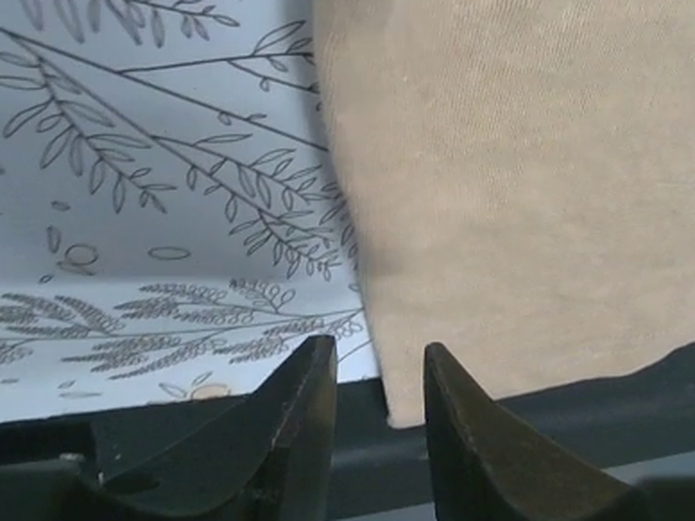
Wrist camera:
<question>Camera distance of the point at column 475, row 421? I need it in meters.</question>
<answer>0.095 meters.</answer>
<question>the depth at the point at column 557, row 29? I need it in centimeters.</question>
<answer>12.2 centimeters.</answer>
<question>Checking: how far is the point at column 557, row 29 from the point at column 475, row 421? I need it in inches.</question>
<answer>2.8 inches.</answer>
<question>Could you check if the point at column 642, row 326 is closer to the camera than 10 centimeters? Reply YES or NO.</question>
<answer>NO.</answer>
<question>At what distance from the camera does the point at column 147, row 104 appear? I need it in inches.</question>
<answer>4.5 inches.</answer>
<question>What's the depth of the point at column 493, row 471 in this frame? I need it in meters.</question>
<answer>0.077 meters.</answer>
